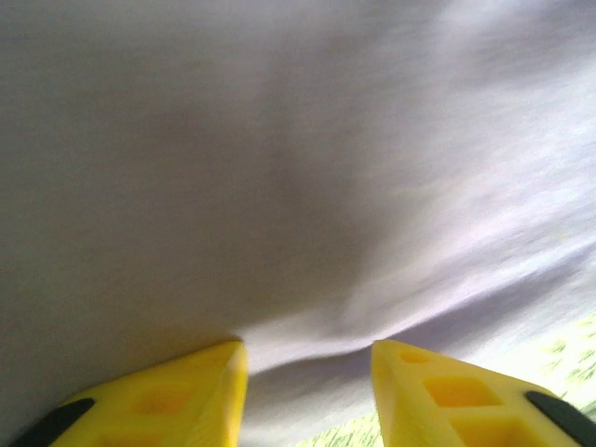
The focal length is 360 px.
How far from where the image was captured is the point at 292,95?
7.2 cm

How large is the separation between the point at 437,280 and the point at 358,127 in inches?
2.45

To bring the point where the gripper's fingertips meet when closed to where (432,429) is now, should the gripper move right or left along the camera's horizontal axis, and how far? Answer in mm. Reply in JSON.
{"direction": "right", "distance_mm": 18}

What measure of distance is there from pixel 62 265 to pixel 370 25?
7.7 cm

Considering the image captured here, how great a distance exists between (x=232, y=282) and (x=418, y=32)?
0.069 metres

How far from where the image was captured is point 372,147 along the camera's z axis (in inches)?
3.35

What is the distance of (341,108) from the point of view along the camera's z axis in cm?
7.8

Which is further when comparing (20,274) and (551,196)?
(551,196)

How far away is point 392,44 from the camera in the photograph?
0.248 ft

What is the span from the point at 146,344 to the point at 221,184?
0.043m

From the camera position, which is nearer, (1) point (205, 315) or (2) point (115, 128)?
(2) point (115, 128)

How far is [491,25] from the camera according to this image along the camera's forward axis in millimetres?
82

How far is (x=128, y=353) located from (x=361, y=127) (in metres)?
0.075

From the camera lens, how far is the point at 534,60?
9.2 centimetres

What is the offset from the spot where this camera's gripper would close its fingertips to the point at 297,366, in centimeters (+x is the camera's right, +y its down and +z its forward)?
(-0.3, 0.9, 1.6)

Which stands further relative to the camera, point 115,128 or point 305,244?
point 305,244

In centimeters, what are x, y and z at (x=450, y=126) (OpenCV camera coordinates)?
(3.8, -2.5, 9.1)

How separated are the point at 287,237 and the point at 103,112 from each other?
0.150 feet

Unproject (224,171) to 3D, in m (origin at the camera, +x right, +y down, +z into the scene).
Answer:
(-0.016, -0.011, 0.074)

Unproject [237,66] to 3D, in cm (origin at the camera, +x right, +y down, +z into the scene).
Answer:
(-1.2, -2.9, 6.6)

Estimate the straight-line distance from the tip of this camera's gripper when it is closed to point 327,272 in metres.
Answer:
0.022

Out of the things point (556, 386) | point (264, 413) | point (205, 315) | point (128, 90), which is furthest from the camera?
point (556, 386)

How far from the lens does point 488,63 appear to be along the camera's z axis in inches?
3.42

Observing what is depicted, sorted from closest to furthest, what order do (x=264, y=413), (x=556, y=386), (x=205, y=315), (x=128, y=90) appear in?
(x=128, y=90)
(x=205, y=315)
(x=264, y=413)
(x=556, y=386)

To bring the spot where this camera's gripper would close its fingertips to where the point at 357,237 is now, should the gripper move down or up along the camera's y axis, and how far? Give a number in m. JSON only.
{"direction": "up", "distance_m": 0.031}

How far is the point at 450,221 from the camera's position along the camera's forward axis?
0.107 m

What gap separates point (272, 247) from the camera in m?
0.087
